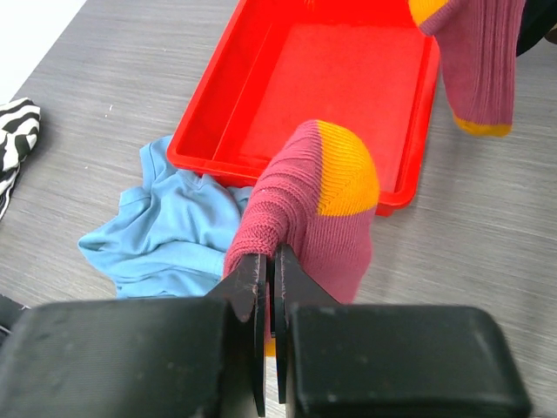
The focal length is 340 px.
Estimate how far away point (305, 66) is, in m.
0.527
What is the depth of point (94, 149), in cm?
55.7
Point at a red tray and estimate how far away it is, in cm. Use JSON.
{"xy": [351, 64], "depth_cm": 50.9}
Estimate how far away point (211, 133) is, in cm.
47.9
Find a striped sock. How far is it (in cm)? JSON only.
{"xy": [314, 198], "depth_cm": 14.3}
